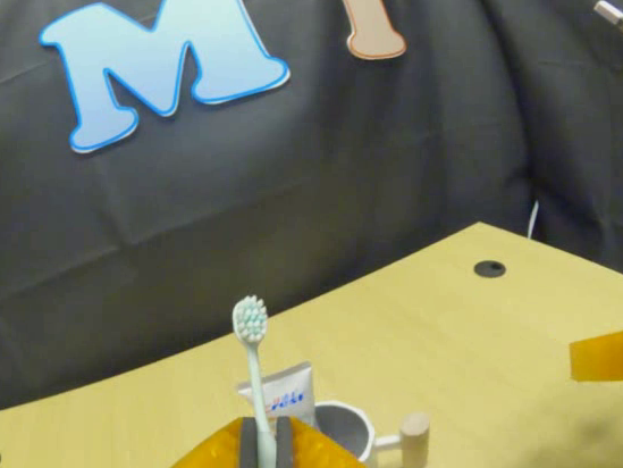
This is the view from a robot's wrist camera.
Operator: Does point (547, 267) appear closer to the camera than point (58, 113) in this picture?
Robot: no
Operator: Between point (154, 177) and point (322, 398), what's closest to the camera?
Robot: point (322, 398)
Operator: I need to know if point (199, 286) is closer than 40 inches to the camera.
Robot: yes
Operator: point (498, 141) or point (362, 48) nearer to camera
Robot: point (362, 48)
Operator: Compute the norm of the vector from point (199, 286) to point (154, 177). Measure in inches.
Robot: 8.9 inches
Operator: What's the distance between point (322, 398) and point (498, 141)? Measure in inches.
Robot: 30.4 inches
Operator: If I drew a straight line from point (58, 113) to point (547, 267), how long would it be? Measure in inches.
Robot: 34.9 inches
